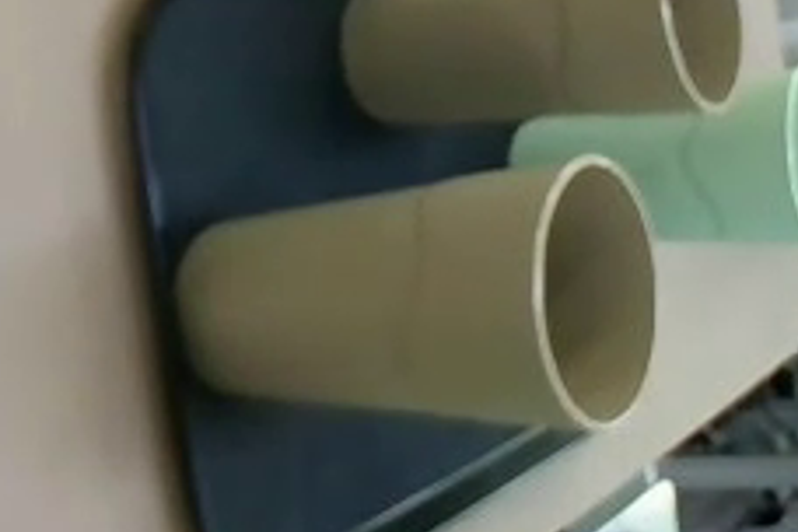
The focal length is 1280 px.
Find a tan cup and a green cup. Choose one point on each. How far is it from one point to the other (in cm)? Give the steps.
Tan cup: at (477, 295), depth ≈ 36.6 cm
Green cup: at (757, 166), depth ≈ 60.0 cm
Offset in the image plane ≈ 13.5 cm
Depth offset = 60.0 − 36.6 = 23.4 cm
Total distance = √(offset in the image plane² + depth offset²) = √(13.5² + 23.4²) = 27.0 cm
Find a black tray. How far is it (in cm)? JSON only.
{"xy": [306, 495], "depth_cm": 50.0}
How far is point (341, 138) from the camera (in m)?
0.543
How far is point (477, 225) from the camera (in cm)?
37.5
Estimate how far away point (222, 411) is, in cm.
46.6
